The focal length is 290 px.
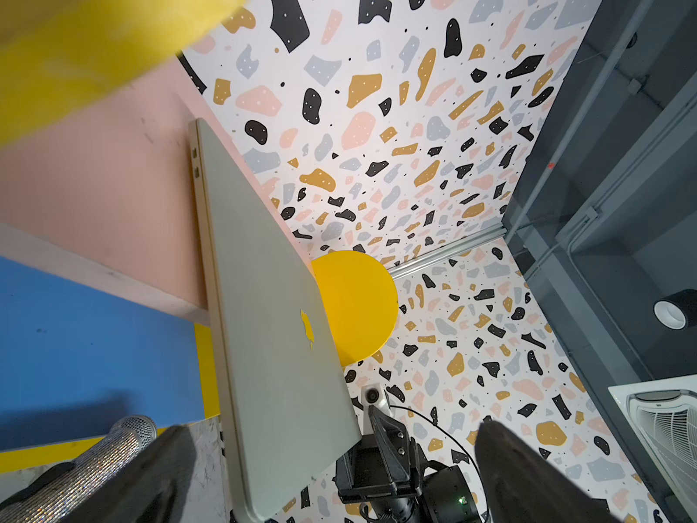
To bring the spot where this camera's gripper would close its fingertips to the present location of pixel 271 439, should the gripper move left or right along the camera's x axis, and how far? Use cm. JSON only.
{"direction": "left", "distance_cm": 3.1}

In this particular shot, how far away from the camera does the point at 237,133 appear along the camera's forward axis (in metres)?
0.384

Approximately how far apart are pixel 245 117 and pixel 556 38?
45.4 centimetres

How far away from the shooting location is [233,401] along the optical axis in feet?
0.363

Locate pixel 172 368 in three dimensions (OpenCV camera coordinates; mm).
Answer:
(-289, 165, 462)

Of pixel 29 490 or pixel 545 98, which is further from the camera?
pixel 545 98

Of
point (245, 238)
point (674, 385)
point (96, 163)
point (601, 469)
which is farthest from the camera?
point (674, 385)

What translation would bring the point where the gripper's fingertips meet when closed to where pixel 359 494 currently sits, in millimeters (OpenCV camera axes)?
(16, 198, 237)

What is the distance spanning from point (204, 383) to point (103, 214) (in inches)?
19.87

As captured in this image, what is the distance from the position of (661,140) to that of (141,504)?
8.599 ft

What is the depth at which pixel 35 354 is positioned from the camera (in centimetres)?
28.4

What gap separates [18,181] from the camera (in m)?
0.073

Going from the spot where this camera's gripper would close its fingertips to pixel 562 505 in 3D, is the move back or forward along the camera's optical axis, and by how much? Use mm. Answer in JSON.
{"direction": "back", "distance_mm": 32}

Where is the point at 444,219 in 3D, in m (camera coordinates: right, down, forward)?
(0.239, -0.097, 0.751)

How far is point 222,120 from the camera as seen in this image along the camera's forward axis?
36.5 cm

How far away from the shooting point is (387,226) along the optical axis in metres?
0.697

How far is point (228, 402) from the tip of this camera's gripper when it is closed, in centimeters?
4.6

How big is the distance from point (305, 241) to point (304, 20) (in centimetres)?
38.3

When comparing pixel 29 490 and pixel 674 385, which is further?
pixel 674 385

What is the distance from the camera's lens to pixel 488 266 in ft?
2.823

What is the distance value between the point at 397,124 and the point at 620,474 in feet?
2.801

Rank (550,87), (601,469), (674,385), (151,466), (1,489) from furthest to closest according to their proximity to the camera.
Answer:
(674,385)
(601,469)
(550,87)
(1,489)
(151,466)

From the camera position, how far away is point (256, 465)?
108 mm

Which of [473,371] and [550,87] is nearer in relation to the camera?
[550,87]

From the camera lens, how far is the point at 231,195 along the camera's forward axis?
0.189 metres

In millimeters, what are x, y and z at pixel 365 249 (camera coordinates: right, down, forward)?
(41, -26, 746)

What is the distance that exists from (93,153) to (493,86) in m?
0.535
